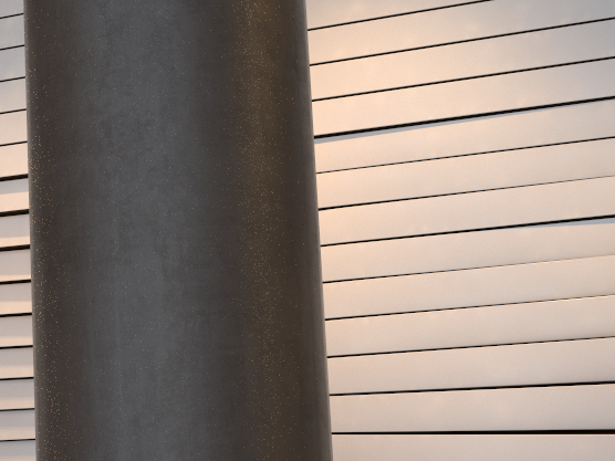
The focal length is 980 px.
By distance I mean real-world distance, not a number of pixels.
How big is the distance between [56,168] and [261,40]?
29 centimetres

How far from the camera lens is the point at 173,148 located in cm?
111

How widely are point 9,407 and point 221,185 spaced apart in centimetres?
486

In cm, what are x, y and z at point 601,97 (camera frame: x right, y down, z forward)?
(132, -59, 452)

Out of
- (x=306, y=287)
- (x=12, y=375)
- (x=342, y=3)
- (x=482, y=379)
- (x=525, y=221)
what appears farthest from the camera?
(x=12, y=375)

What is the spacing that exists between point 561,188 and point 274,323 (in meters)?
3.54

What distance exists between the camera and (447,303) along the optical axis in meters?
4.47

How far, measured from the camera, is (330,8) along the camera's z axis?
489 centimetres

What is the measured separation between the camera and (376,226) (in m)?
4.67

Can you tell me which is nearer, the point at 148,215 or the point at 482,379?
the point at 148,215

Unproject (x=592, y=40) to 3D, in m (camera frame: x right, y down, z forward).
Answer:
(1.28, -0.85, 4.54)

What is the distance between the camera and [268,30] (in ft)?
3.91

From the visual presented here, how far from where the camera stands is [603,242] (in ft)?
14.4

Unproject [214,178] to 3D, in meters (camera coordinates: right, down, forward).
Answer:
(-0.11, -0.06, 1.11)

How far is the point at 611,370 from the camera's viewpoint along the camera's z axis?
389 centimetres

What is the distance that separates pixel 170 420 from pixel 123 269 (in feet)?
0.58

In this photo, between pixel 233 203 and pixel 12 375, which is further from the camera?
pixel 12 375

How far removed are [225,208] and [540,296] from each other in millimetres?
3419

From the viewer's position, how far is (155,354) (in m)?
1.07

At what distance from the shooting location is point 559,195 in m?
4.45

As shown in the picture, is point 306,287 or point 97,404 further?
point 306,287

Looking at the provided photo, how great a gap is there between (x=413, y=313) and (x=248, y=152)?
134 inches

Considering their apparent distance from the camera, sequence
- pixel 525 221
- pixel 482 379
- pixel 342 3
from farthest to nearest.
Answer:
pixel 342 3
pixel 525 221
pixel 482 379
